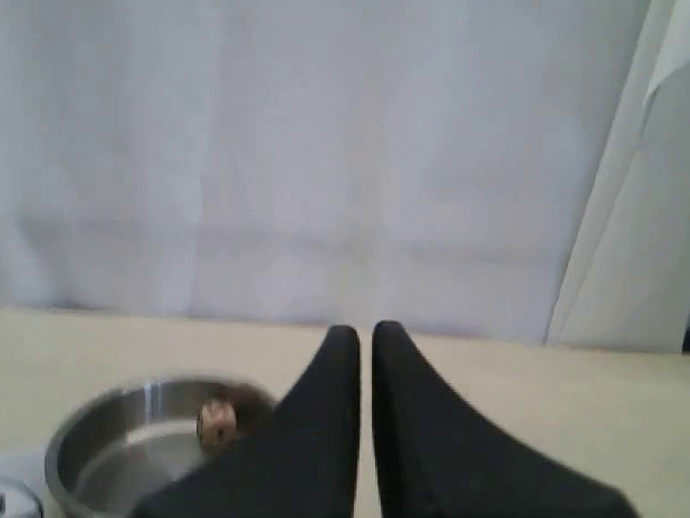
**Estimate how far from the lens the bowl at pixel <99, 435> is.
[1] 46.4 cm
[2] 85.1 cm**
1

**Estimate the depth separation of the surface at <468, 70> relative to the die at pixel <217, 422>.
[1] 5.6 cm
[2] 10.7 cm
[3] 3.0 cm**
2

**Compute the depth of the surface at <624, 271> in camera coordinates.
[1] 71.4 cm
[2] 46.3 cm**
1

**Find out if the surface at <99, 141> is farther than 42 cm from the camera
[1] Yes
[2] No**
1

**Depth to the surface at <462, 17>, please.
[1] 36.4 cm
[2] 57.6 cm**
2

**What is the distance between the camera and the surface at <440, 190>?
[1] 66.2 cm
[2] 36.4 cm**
1

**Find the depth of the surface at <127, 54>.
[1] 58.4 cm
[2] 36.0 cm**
1

